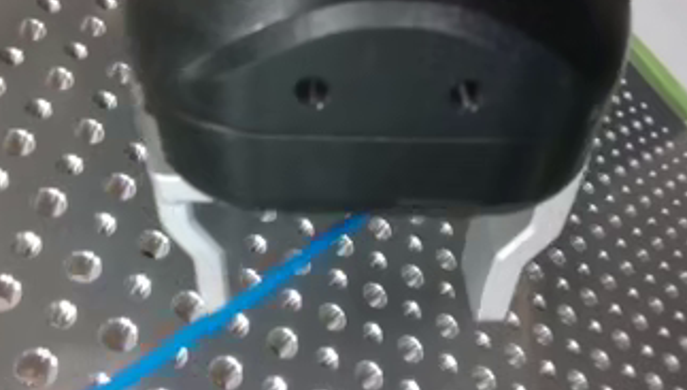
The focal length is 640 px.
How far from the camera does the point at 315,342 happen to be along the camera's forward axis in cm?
18.3

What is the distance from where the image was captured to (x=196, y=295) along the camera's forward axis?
0.565 feet

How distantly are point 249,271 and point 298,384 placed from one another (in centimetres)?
3.5

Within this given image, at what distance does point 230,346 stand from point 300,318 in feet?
0.077

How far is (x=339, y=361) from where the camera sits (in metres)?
0.183

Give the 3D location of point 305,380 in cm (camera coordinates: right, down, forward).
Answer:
(-1.0, 5.0, 17.5)

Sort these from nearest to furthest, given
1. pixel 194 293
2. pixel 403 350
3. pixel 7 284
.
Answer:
pixel 7 284, pixel 194 293, pixel 403 350

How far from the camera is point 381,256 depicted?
21.1 centimetres

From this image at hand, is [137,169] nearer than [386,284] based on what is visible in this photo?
Yes

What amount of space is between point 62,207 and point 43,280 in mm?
21

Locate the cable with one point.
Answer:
(220, 322)

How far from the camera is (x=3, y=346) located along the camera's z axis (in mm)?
143

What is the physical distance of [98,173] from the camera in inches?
6.98

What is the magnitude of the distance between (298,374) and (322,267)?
0.035 m

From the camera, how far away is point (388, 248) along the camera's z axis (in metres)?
0.214

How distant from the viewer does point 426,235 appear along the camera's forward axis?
0.739 ft

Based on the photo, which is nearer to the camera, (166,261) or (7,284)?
(7,284)

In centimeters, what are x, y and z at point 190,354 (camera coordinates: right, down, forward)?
(-3.9, 4.1, 16.3)
